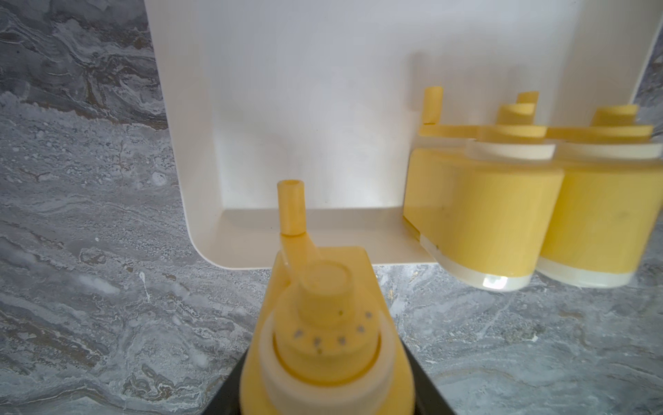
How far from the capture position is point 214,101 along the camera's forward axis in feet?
0.527

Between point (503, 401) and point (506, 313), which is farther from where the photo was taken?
point (503, 401)

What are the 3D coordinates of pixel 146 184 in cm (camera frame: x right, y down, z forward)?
(-13.9, -2.0, 17.9)

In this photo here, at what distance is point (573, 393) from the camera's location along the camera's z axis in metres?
0.275

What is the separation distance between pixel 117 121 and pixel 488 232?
242 millimetres

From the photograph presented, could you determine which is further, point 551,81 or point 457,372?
point 457,372

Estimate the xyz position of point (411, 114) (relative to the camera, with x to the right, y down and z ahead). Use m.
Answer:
(0.062, -0.066, 0.168)

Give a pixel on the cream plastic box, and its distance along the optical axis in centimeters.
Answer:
(244, 238), 17.9 centimeters

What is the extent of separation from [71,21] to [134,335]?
237 millimetres

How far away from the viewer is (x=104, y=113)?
0.163 metres

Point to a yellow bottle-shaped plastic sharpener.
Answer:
[323, 323]

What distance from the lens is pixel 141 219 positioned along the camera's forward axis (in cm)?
18.8

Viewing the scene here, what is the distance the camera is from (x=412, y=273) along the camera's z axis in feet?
0.701

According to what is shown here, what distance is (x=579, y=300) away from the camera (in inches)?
9.16

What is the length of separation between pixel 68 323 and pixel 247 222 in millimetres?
200

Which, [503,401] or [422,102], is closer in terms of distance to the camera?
[422,102]

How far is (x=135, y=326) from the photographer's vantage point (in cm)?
22.0

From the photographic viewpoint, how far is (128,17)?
14.7 cm

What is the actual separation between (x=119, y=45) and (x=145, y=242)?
13.4 cm
